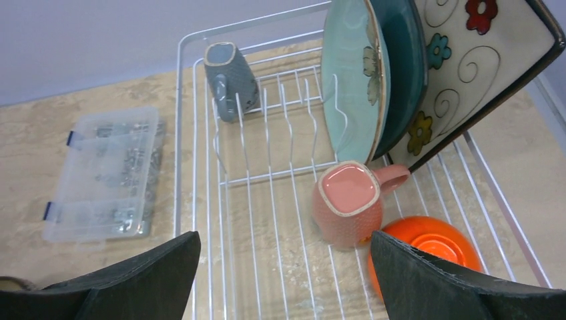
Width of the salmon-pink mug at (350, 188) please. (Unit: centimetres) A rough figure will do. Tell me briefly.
About 7 centimetres.
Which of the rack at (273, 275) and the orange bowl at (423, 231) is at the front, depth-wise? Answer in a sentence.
The orange bowl is nearer.
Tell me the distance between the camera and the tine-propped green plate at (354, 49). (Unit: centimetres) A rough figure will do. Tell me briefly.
Roughly 32 centimetres.
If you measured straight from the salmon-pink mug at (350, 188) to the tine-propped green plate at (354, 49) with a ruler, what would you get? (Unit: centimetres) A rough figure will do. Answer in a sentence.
They're about 16 centimetres apart.
